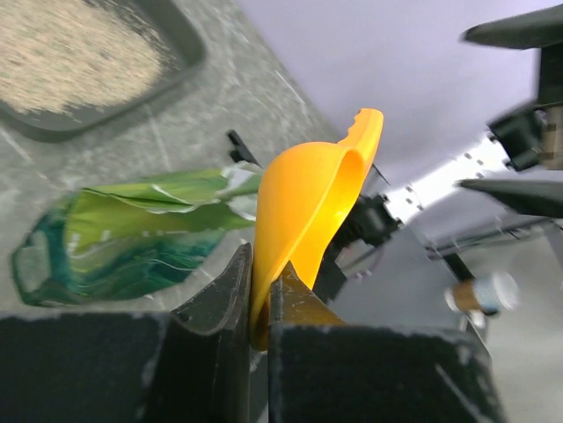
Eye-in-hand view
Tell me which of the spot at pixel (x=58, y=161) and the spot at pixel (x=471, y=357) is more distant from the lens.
The spot at pixel (x=58, y=161).

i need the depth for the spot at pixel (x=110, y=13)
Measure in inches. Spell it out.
Twenty-three inches.

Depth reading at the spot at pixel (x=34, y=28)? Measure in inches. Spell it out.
Nineteen inches.

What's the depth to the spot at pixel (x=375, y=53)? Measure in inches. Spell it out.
Thirty inches.

